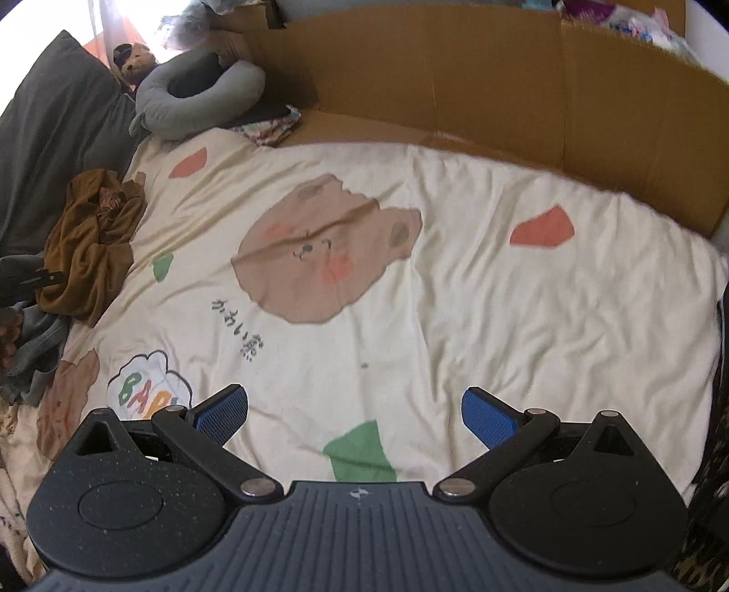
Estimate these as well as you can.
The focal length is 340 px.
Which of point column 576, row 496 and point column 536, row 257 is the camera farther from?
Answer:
point column 536, row 257
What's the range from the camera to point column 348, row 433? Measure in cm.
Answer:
26.1
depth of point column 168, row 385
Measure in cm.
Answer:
33.0
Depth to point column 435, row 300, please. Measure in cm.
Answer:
30.8
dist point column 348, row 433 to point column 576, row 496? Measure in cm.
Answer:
22.6
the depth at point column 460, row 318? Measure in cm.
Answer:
29.2
